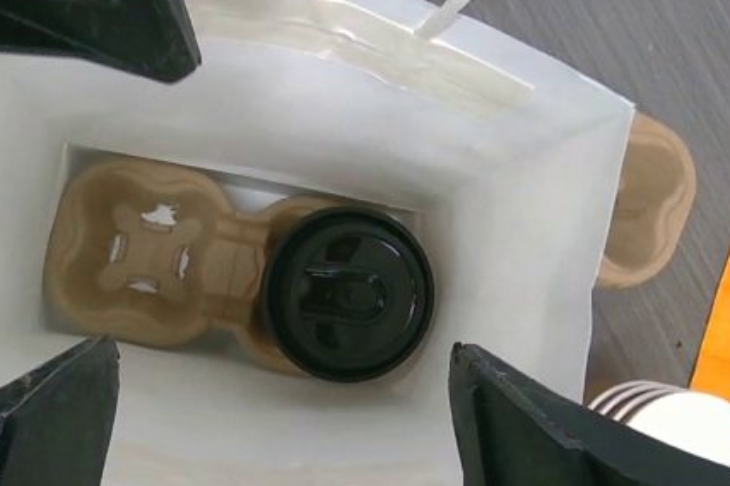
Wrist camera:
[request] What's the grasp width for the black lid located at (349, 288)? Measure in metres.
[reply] 0.086 metres wide.
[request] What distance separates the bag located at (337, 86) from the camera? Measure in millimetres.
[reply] Around 250 millimetres.
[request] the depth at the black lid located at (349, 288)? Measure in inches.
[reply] I'd estimate 12.9 inches.
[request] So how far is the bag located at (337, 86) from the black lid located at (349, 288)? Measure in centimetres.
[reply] It's about 10.9 centimetres.
